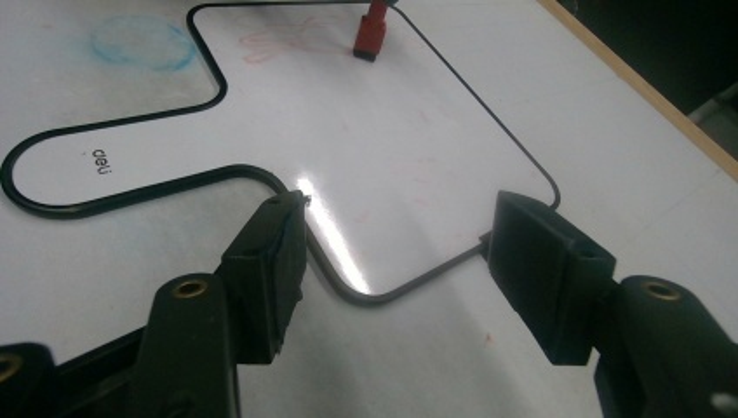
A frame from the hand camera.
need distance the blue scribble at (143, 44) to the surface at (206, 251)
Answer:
Approx. 12.8 centimeters.
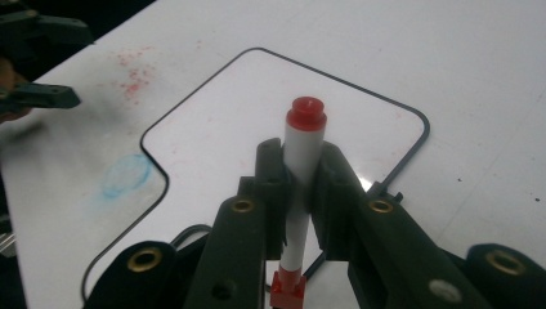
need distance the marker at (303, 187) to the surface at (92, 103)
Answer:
Approx. 34.1 centimeters.
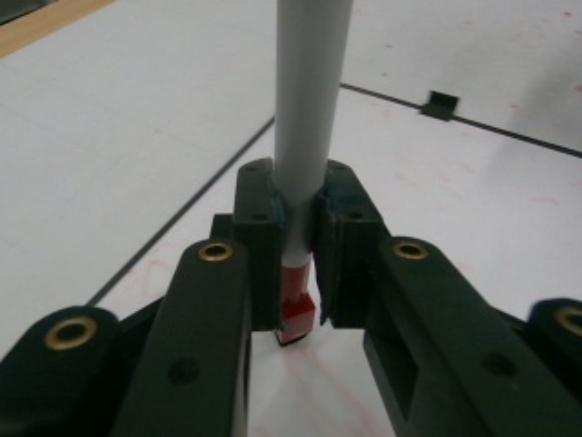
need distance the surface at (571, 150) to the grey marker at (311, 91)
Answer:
Approx. 18.0 centimeters.
